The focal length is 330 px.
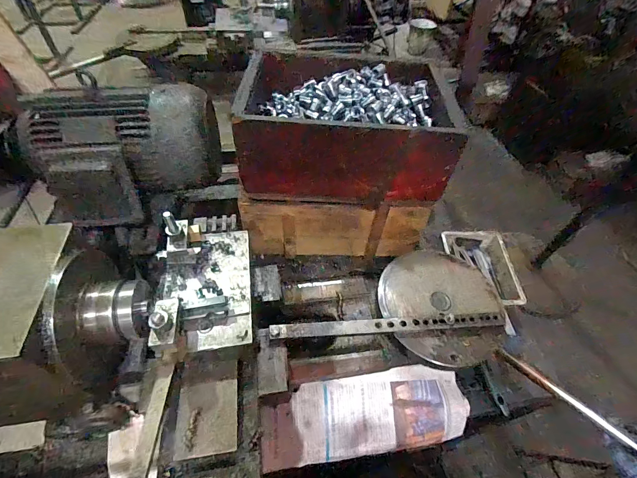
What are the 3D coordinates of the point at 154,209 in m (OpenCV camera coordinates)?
(-0.324, -0.057, 0.660)

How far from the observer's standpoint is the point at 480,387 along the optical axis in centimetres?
56.2

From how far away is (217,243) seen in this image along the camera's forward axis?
1.614 ft

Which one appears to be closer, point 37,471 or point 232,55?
point 37,471

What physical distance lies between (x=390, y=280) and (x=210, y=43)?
38.63 inches

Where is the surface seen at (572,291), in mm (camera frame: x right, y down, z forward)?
(589, 123, 772)

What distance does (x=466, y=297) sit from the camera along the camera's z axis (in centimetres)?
50.8

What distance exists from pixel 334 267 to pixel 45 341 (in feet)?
1.618

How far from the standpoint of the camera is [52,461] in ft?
1.625

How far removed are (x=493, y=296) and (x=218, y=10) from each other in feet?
3.822

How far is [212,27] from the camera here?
1.097 m

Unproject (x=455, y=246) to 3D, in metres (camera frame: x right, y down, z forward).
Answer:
(0.296, 0.016, 0.722)

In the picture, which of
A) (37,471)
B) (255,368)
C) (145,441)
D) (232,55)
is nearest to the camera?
(145,441)

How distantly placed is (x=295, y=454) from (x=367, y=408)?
0.125 m

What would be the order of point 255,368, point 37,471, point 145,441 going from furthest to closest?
point 37,471, point 255,368, point 145,441

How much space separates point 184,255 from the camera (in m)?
0.458

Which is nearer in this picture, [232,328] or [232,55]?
[232,328]

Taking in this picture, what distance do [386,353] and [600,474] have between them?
0.422 metres

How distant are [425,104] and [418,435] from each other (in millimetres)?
552

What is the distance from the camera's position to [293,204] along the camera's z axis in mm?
600

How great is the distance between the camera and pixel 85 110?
1.796 ft

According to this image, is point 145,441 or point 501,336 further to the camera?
point 501,336

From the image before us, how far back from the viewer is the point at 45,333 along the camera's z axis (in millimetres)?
314
